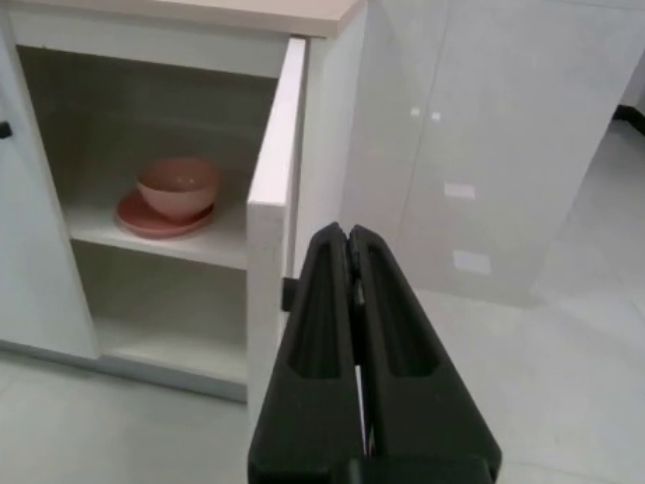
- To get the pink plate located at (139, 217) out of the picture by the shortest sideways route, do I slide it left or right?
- left
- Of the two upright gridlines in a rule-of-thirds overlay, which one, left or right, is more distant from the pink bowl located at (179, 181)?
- right
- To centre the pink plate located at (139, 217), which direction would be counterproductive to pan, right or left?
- right
